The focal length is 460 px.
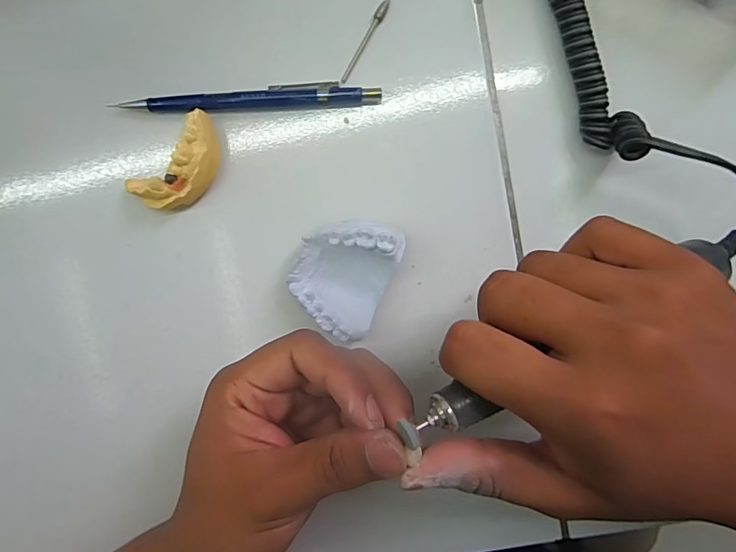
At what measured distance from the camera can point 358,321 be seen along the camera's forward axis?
0.243 meters

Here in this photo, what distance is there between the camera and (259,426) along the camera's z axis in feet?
0.610

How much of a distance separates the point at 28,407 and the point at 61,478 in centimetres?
6.3

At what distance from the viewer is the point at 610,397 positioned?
13.9 centimetres

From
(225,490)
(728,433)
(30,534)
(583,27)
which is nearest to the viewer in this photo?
(728,433)

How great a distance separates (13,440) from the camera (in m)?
0.336

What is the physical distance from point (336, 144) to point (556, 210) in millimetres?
122

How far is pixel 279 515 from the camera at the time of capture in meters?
0.171

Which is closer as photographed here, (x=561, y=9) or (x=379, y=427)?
(x=379, y=427)

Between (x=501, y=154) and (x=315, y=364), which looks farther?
(x=501, y=154)

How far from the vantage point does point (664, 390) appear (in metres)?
0.140

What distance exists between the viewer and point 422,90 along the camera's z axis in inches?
9.55

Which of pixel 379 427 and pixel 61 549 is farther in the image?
pixel 61 549

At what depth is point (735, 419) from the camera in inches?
5.92

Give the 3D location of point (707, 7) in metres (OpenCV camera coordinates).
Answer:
(0.165, -0.131, 0.230)

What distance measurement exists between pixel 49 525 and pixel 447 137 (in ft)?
1.333

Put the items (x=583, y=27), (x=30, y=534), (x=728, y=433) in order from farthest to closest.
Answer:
(x=30, y=534), (x=583, y=27), (x=728, y=433)

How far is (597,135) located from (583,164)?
1.5 centimetres

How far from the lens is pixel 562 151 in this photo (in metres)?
0.241

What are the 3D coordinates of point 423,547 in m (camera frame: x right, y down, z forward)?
(0.033, 0.162, 0.276)

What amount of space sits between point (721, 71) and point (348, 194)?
19.8 cm

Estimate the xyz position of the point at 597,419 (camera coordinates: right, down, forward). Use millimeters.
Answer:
(68, 43, 140)

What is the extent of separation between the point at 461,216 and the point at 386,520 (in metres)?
0.179
